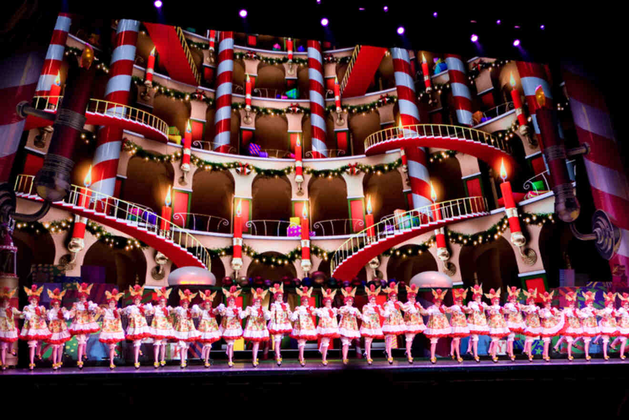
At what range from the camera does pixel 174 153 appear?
52.4ft

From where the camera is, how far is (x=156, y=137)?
610 inches

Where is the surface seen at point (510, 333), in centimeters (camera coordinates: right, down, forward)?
(355, 225, 785)

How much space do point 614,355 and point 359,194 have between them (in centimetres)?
1063

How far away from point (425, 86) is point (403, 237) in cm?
783

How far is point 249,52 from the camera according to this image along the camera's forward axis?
20.9 meters

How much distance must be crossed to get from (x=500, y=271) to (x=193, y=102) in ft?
47.8

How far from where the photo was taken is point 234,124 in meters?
20.1

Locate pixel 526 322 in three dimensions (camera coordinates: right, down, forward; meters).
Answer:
(3.86, 2.04, 7.88)

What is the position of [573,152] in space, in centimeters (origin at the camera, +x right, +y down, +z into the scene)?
(363, -81, 608)

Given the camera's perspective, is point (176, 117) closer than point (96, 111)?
No

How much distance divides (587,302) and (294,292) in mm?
5907

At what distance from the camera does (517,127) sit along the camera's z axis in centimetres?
1482

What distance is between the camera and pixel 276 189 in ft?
62.2

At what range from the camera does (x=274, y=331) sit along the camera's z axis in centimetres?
736

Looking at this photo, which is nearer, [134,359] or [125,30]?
[134,359]

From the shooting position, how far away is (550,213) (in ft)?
40.6

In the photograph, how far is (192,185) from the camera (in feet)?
57.0

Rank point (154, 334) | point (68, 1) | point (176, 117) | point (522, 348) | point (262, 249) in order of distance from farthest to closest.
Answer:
point (176, 117)
point (262, 249)
point (522, 348)
point (154, 334)
point (68, 1)

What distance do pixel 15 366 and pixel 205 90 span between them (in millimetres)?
14464

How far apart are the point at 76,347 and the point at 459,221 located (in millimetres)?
11757

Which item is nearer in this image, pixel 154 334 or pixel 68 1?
pixel 68 1

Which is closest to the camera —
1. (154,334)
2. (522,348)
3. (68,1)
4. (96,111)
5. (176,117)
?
(68,1)
